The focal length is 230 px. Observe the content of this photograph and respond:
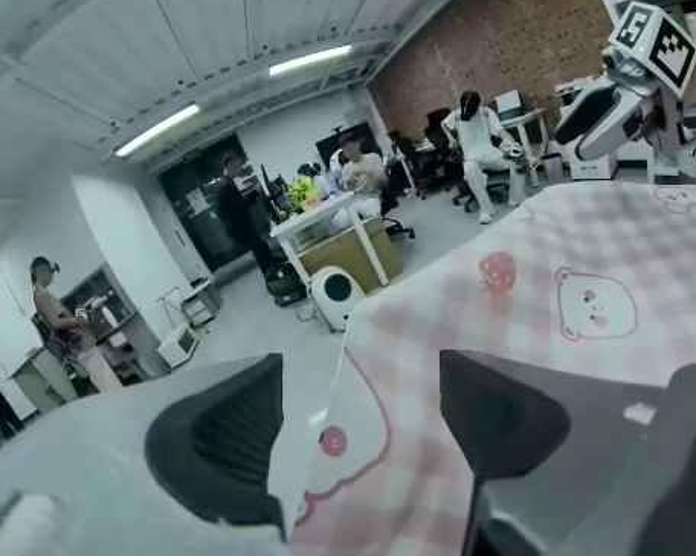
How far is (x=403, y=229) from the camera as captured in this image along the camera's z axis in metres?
2.310

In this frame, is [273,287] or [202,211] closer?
[273,287]

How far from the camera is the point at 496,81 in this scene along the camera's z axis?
6.035 feet

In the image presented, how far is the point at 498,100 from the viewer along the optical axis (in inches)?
72.85

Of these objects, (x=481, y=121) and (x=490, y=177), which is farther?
(x=490, y=177)

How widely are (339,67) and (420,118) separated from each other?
1675 millimetres

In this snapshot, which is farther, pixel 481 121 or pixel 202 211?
pixel 202 211

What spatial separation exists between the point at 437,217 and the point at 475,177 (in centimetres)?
77.7

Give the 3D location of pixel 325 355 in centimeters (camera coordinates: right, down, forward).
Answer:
(-13.6, 47.4, 139.9)

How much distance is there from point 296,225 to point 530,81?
2863 millimetres

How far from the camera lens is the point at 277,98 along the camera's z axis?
321.2cm

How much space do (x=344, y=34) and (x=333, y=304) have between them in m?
3.655

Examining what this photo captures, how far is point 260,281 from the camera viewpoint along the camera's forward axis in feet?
10.750

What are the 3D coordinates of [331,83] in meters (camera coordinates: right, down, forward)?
(-0.330, -3.573, 3.361)

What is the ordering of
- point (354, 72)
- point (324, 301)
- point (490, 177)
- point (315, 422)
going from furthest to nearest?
point (354, 72), point (490, 177), point (324, 301), point (315, 422)

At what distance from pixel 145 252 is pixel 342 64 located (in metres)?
4.140

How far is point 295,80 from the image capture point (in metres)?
2.800

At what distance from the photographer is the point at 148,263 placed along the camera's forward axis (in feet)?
7.927

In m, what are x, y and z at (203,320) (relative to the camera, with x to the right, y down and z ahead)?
(-1.875, 0.586, 2.769)

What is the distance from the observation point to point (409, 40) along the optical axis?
2337 mm

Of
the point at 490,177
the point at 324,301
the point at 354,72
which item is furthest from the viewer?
the point at 354,72

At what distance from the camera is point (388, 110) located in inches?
149.98

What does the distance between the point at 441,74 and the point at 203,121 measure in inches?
143.42
